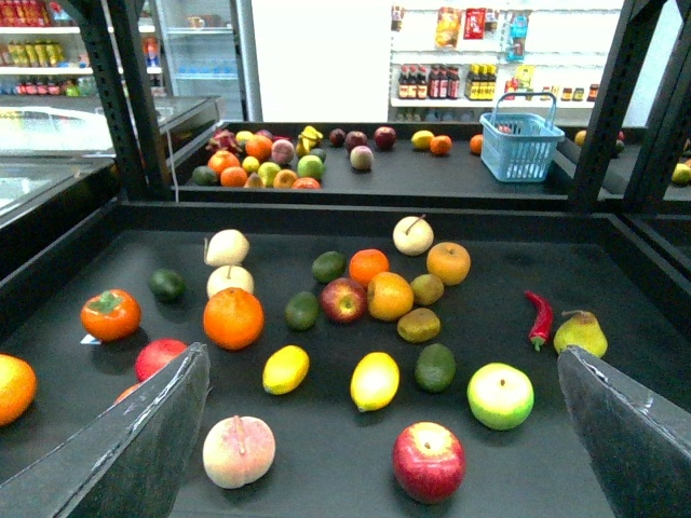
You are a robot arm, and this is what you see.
Question: How should the jaws travel relative to themselves to get to the red apple near (428, 455)? Give it in centimetres. Roughly is fine. Format: JSON Count left and up and forward as positive.
Answer: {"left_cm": -8, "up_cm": -35, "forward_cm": 23}

